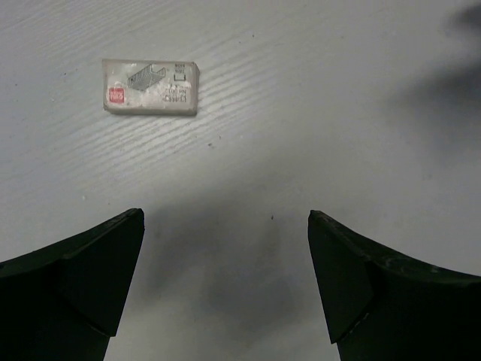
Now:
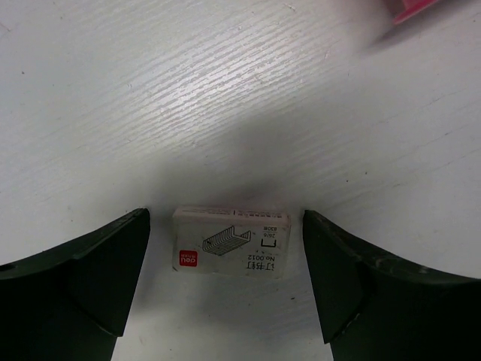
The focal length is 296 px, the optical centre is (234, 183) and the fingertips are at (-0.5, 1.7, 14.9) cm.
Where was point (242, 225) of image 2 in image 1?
[157, 63]
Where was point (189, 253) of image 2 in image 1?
[117, 90]
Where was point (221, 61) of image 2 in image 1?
out of view
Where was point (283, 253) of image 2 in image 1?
[193, 87]
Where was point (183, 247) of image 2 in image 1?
[111, 85]
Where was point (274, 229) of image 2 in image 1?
[183, 66]
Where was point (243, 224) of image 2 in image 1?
[159, 62]
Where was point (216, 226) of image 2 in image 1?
[138, 65]
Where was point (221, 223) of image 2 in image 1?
[141, 63]
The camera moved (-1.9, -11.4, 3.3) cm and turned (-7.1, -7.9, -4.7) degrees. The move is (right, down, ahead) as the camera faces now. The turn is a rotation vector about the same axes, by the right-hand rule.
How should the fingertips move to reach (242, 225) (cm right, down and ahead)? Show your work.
Same point in image 1: (157, 63)
Lens distortion: small
Corrected for the turn = (157, 63) rotated by (7.1, 7.9, 4.7) degrees = (208, 17)
Disparity in y = 17 - 225 = -208 px
Pixels from centre = 17 - 183 = -166 px
Depth = (focal length * move down - pixels from centre * move ahead) / disparity = (296 * (-11.4) - (-166) * 3.3) / (-208) = (-3374.4 - (-547.8)) / (-208) = -2826.6 / (-208) = 13.6 cm
Right of the camera = (x - centre x) * depth / focal length = (242 - 234) * 13.6 / 296 = 0.4 cm
Down from the camera = (y - centre y) * depth / focal length = (225 - 183) * 13.6 / 296 = 1.9 cm
Offset = (right, down, depth) - fingertips = (0.4, 1.9, 13.6) - (-0.5, 1.7, 14.9) = (0.9, 0.2, -1.3) cm
Is that point where the fingertips would close? yes
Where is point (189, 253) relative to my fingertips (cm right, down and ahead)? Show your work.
Same point in image 1: (117, 90)
Lens distortion: small
Corrected for the turn = (117, 90) rotated by (7.1, 7.9, 4.7) degrees = (167, 45)
Disparity in y = 45 - 253 = -208 px
Pixels from centre = 45 - 183 = -138 px
Depth = (focal length * move down - pixels from centre * move ahead) / disparity = (296 * (-11.4) - (-138) * 3.3) / (-208) = (-3374.4 - (-455.4)) / (-208) = -2919 / (-208) = 14.0 cm
Right of the camera = (x - centre x) * depth / focal length = (189 - 234) * 14.0 / 296 = -2.1 cm
Down from the camera = (y - centre y) * depth / focal length = (253 - 183) * 14.0 / 296 = 3.3 cm
Offset = (right, down, depth) - fingertips = (-2.1, 3.3, 14.0) - (-0.5, 1.7, 14.9) = (-1.6, 1.6, -0.9) cm
Is that point where the fingertips would close? yes
